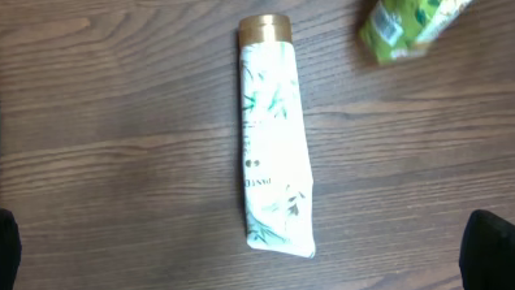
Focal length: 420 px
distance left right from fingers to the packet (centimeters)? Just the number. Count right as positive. +14.4
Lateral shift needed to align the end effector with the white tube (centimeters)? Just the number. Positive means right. +3.4
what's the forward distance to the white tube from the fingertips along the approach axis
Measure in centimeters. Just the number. 23.1
